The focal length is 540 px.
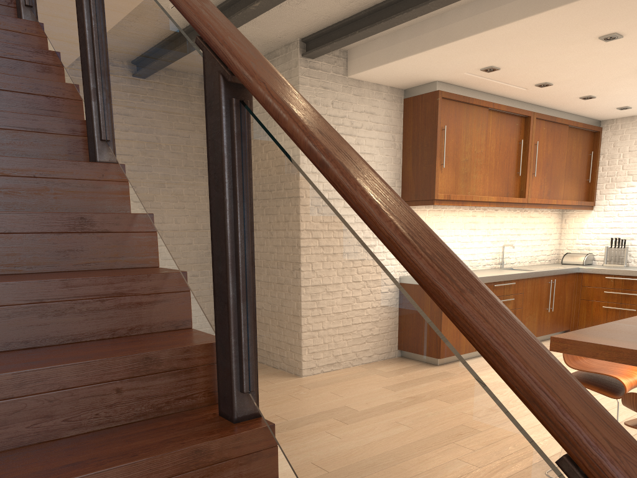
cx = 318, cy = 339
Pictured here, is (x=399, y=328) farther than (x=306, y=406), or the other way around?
(x=306, y=406)

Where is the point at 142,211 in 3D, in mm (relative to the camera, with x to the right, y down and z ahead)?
(-1822, -1329, 5624)

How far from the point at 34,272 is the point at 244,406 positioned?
2.75 feet

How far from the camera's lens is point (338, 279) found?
110 cm

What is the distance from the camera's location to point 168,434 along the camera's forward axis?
139 cm

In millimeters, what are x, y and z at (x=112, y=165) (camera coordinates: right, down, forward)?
(-780, -661, 2050)

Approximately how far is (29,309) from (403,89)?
197 inches

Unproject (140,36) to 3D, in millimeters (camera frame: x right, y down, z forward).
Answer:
(-560, -954, 1704)

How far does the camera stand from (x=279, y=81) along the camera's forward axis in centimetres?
120

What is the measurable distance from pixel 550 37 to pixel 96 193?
3667 millimetres

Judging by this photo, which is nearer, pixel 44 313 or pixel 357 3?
pixel 44 313

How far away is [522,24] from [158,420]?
3.80 m

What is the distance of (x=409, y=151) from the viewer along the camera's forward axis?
5.56 m

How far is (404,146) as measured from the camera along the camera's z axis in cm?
561

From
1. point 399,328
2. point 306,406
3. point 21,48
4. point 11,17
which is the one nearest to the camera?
point 399,328

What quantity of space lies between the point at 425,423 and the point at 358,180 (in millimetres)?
453

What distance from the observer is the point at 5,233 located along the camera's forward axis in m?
1.65

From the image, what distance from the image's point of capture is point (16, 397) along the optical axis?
1287 mm

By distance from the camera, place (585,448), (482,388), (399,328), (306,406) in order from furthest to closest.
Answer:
(306,406) > (399,328) > (482,388) > (585,448)

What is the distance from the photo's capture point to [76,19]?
216 centimetres

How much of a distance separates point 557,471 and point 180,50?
143 cm

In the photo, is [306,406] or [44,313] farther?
[44,313]

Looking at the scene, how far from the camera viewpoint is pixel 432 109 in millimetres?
5280
